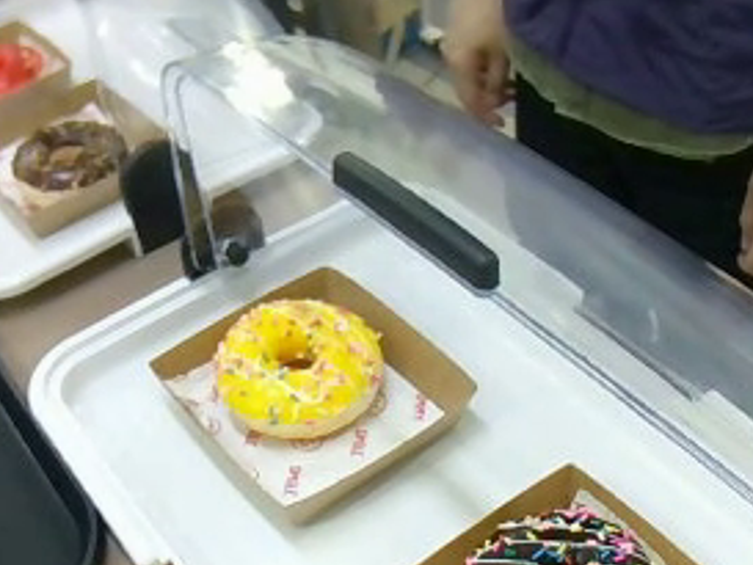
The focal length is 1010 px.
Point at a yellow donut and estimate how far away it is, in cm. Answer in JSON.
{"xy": [299, 362], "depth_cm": 58.5}
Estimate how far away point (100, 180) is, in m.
0.744
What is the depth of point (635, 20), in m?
0.599
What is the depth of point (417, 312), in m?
0.633
